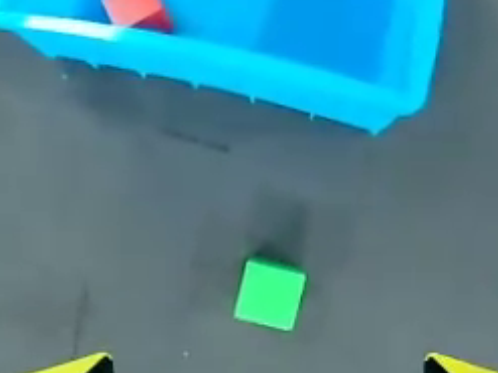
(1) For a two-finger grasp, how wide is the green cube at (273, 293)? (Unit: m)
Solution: A grasp on the green cube at (273, 293) requires a jaw opening of about 0.031 metres.
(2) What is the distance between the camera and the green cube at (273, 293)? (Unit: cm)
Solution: From the viewpoint of this photo, the green cube at (273, 293) is 20.5 centimetres away.
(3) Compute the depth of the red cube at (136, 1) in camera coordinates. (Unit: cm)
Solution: The depth of the red cube at (136, 1) is 20.6 centimetres.
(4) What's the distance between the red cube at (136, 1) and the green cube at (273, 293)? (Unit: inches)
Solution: distance from the red cube at (136, 1) to the green cube at (273, 293) is roughly 6.9 inches
